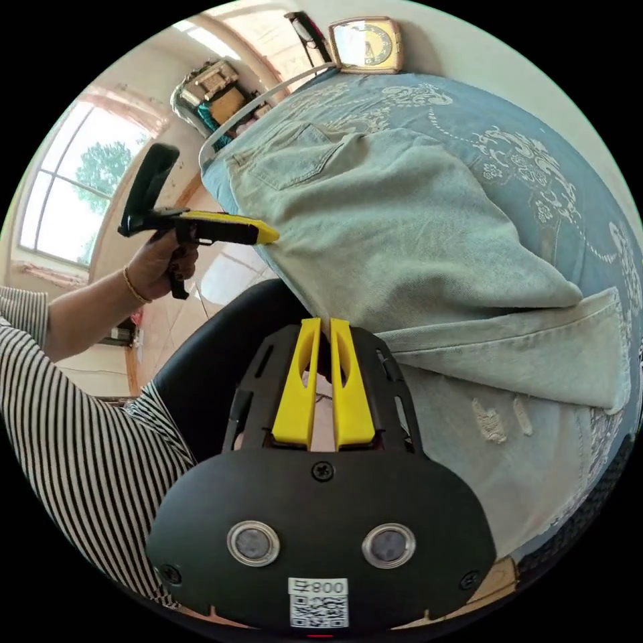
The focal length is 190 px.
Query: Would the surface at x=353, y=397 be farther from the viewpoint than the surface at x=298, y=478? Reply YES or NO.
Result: YES.
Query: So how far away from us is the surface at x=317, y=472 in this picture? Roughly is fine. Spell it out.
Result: Two inches.
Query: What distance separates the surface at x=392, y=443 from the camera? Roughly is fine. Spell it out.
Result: Two inches.
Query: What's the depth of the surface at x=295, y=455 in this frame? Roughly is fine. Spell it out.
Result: Two inches.
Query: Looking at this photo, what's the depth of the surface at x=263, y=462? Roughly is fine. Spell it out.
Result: Two inches.
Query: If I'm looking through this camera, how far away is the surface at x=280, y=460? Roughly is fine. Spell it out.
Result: Two inches.
